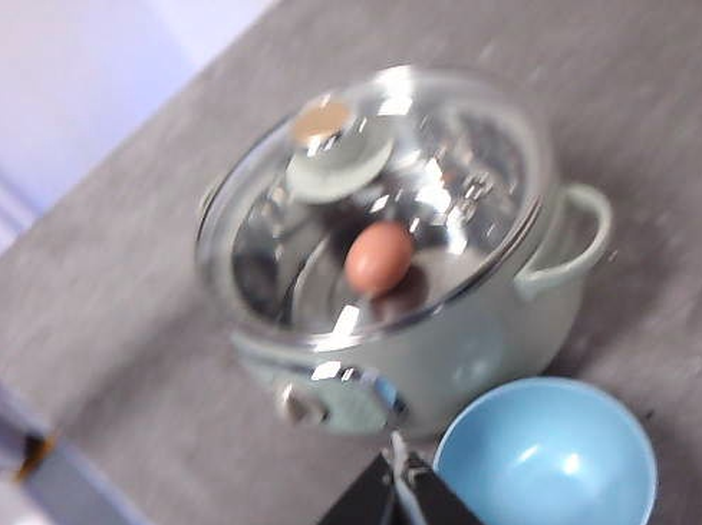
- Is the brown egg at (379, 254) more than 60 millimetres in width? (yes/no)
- no
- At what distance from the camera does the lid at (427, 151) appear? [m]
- Roughly 0.467 metres from the viewpoint.
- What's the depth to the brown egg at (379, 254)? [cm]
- About 45.0 centimetres.
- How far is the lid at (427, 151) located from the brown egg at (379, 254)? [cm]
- Roughly 8.5 centimetres.
